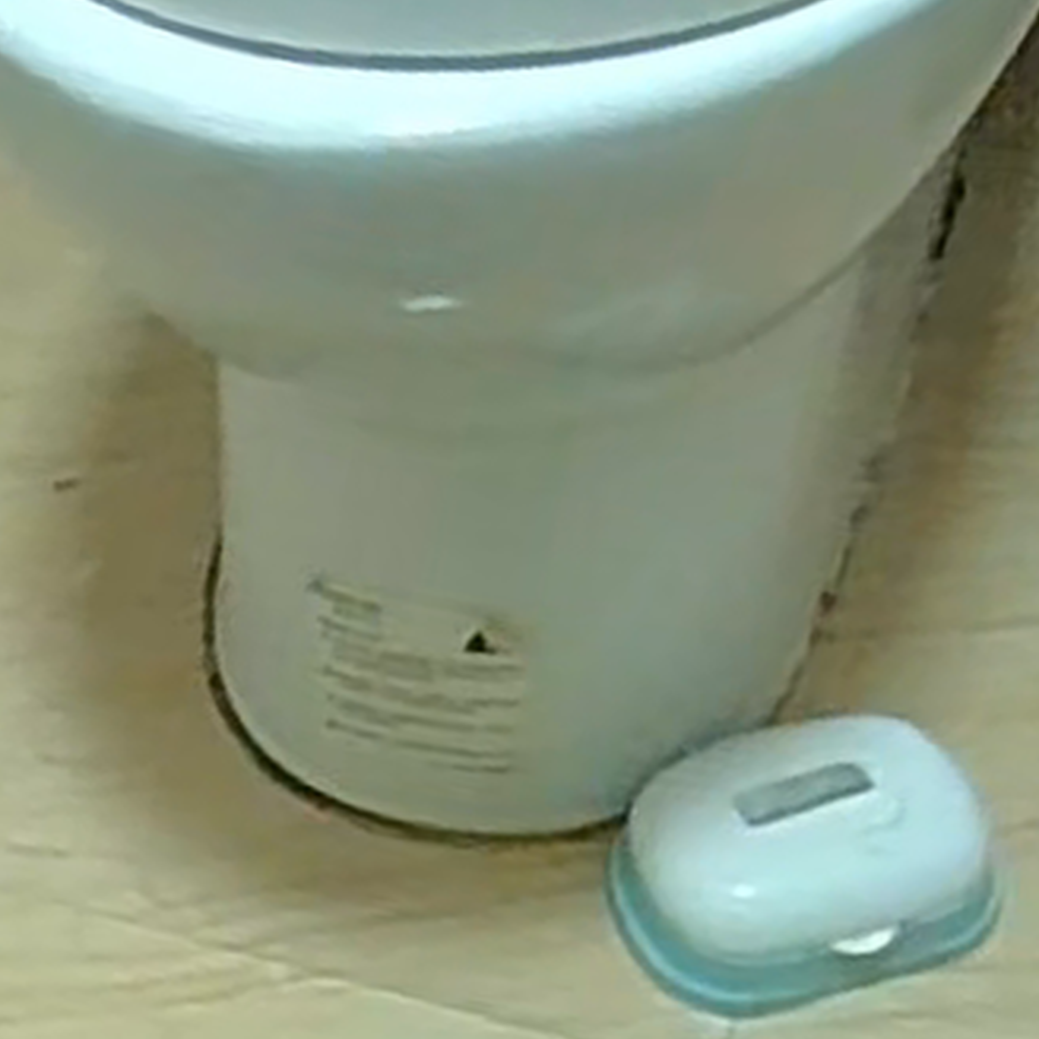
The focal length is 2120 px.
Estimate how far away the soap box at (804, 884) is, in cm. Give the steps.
Edges: (609, 866), (995, 866)
True span ~ 14.1 cm
Span in pixels = 995 - 609 = 386 px
Distance = focal length * true span / span in pixels = 2120 * 14.1 / 386 = 77.4 cm
